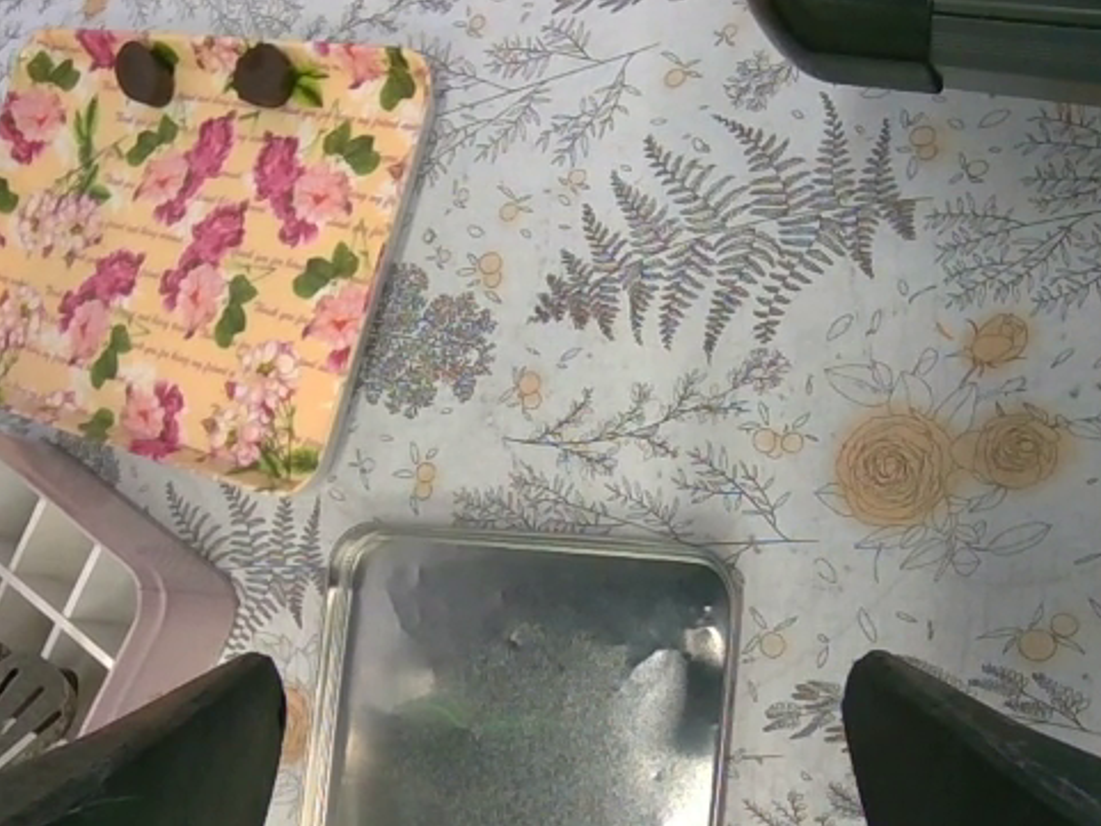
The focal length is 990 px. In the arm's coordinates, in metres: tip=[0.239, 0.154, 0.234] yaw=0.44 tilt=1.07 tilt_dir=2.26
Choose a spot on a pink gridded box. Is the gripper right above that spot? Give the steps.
Pink gridded box: at (21, 554)
Going straight down, the gripper lands at: (839, 683)
Offset right in the picture: about -0.363 m
Offset up in the picture: about 0.063 m
Picture right, in the arm's axes = (cos(yaw), sin(yaw)) = (cos(0.44), sin(0.44)) = (0.905, 0.426)
Picture up, in the arm's axes = (-sin(yaw), cos(yaw)) = (-0.426, 0.905)
Move = offset right * picture right + offset up * picture up = -0.363 * (0.905, 0.426) + 0.063 * (-0.426, 0.905) = (-0.355, -0.098) m
Goal = tip + move = (0.239, 0.154) + (-0.355, -0.098) = (-0.116, 0.056) m
Length of the move = sqrt((-0.355)^2 + (-0.098)^2) = 0.368 m
Lined up (within 0.02 m)? 0.368 >= 0.02, so no
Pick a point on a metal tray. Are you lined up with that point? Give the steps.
Metal tray: at (527, 650)
Going straight down, the gripper lands at: (839, 683)
Offset right in the picture: about -0.124 m
Offset up in the picture: about 0.015 m
Picture right, in the arm's axes = (cos(yaw), sin(yaw)) = (cos(0.44), sin(0.44)) = (0.905, 0.426)
Picture up, in the arm's axes = (-sin(yaw), cos(yaw)) = (-0.426, 0.905)
Move = offset right * picture right + offset up * picture up = -0.124 * (0.905, 0.426) + 0.015 * (-0.426, 0.905) = (-0.119, -0.039) m
Goal = tip + move = (0.239, 0.154) + (-0.119, -0.039) = (0.120, 0.115) m
Length of the move = sqrt((-0.119)^2 + (-0.039)^2) = 0.125 m
Lined up (within 0.02 m)? 0.125 >= 0.02, so no
